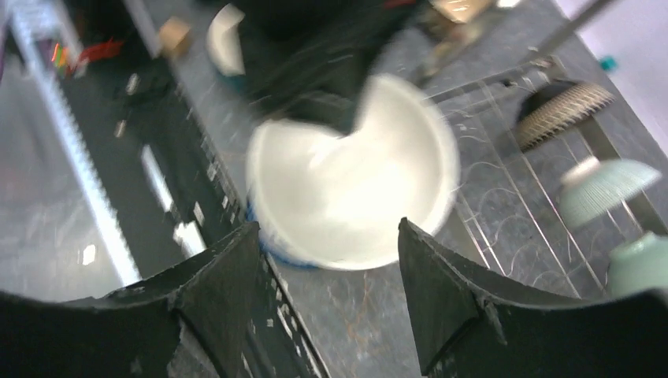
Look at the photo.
> Straight-line distance, the surface at (532, 262) to the surface at (609, 148)?
1: 190 mm
2: 109 mm
3: 35 mm
4: 62 mm
1: 190 mm
> Straight-line distance, the surface at (491, 27) to the surface at (479, 324)?
1: 687 mm
2: 303 mm
3: 201 mm
4: 456 mm
2: 303 mm
> Straight-line distance, the surface at (108, 24) to the surface at (129, 303)?
1: 290 mm
2: 448 mm
3: 692 mm
4: 1070 mm
2: 448 mm
> how far behind the surface at (129, 303), depth-wise, is the surface at (30, 222)?
1: 79 mm
2: 142 mm
3: 255 mm
4: 44 mm
3: 255 mm
> What is the distance between the camera and the surface at (491, 27)?
1: 294 mm
2: 176 mm
3: 489 mm
4: 814 mm
1: 294 mm
> Find the depth of the surface at (532, 262).
1: 458 mm
2: 882 mm
3: 3274 mm
4: 1699 mm
1: 458 mm
